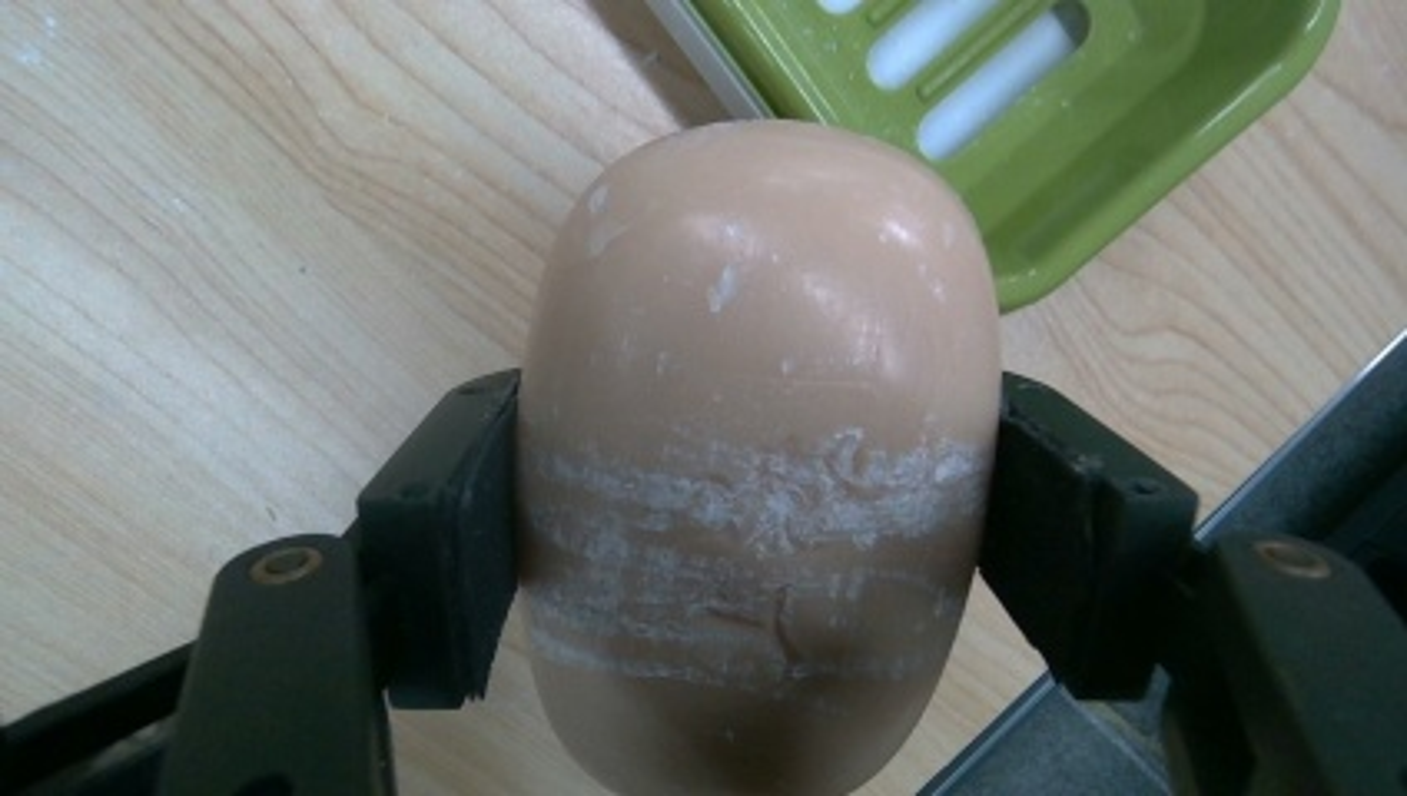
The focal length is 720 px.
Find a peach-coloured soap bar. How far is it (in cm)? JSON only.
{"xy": [764, 373], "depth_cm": 6.9}
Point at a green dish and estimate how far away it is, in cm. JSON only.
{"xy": [1179, 67], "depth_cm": 13.4}
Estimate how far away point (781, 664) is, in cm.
7.7
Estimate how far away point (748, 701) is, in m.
0.078
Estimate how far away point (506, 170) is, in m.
0.144
